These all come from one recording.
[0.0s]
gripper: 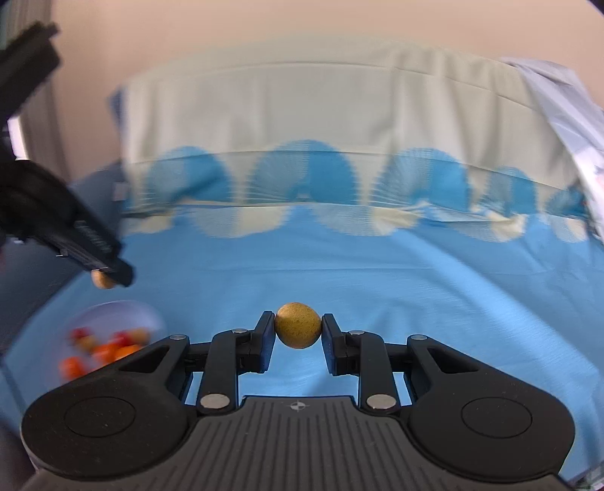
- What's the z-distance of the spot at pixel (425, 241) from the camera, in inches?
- 19.4 inches
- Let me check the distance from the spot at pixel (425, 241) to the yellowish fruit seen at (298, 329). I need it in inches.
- 17.3 inches
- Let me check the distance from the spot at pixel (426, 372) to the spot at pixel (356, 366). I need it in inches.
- 1.1 inches
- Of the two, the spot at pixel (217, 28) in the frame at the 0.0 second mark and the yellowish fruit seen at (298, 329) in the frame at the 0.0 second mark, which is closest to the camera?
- The yellowish fruit seen at (298, 329) in the frame at the 0.0 second mark
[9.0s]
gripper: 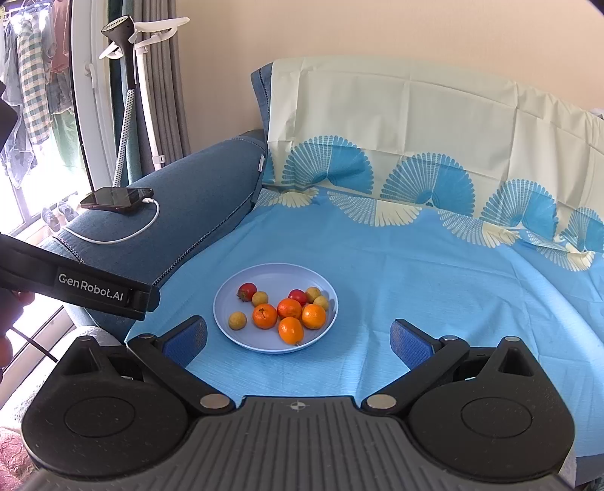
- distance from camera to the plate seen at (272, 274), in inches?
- 19.4 inches
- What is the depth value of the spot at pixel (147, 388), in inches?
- 2.2 inches
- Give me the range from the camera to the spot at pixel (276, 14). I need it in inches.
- 26.7 inches
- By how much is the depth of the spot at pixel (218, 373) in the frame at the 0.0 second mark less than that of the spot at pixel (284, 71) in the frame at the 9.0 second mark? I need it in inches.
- 23.9 inches
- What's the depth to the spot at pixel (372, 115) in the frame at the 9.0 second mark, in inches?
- 25.4 inches
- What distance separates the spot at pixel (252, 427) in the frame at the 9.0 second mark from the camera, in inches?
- 1.9 inches
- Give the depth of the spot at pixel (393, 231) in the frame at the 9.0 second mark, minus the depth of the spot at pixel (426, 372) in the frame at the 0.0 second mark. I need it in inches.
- 21.9 inches
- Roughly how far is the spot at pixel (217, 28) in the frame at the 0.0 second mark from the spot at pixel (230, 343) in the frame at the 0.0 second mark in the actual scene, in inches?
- 32.6 inches
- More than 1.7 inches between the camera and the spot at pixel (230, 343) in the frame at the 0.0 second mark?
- Yep
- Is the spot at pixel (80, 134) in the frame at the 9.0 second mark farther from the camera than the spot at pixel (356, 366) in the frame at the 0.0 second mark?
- Yep
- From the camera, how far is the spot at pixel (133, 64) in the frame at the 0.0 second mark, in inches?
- 24.6 inches
